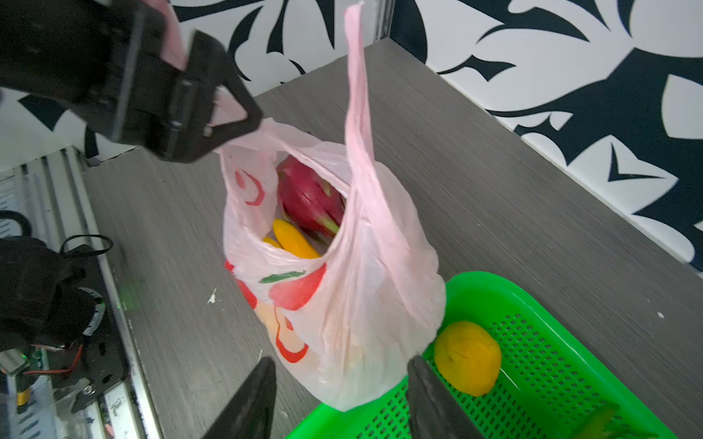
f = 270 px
the round yellow fruit @ [466, 357] depth value: 29 cm
closer one (the spot at [541, 260], the spot at [200, 392]): the spot at [200, 392]
the magenta dragon fruit @ [308, 197] observed depth: 38 cm
nearer the camera, the spot at [592, 421] or the spot at [156, 256]: the spot at [592, 421]
